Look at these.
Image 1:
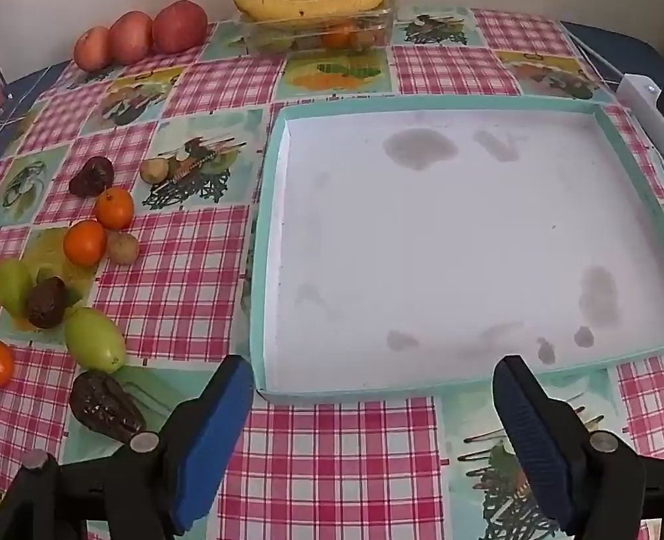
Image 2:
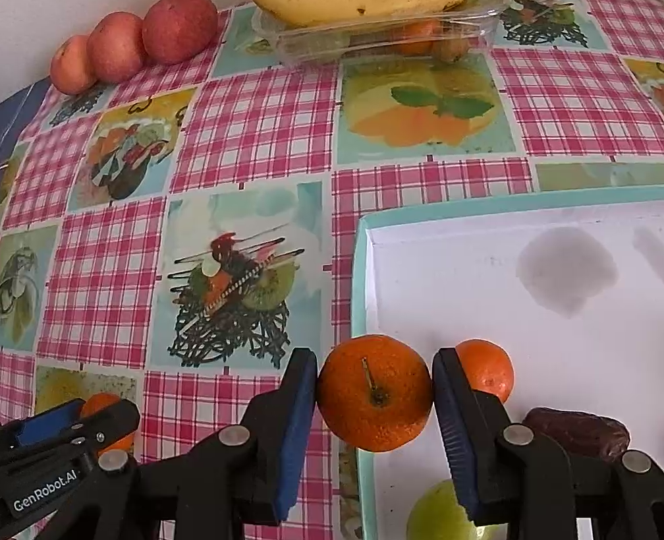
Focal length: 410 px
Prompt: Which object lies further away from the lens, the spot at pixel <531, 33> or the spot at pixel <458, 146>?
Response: the spot at pixel <531, 33>

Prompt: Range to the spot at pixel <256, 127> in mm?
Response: approximately 282 millimeters

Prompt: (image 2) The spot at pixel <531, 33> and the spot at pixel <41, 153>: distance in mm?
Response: approximately 511 millimeters

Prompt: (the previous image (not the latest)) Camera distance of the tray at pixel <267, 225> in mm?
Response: approximately 265 millimeters

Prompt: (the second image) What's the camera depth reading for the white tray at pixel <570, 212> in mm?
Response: approximately 198 millimeters

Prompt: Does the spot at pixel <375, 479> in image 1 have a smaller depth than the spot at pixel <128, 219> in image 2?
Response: yes

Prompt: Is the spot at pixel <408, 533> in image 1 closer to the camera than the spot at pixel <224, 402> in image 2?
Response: yes

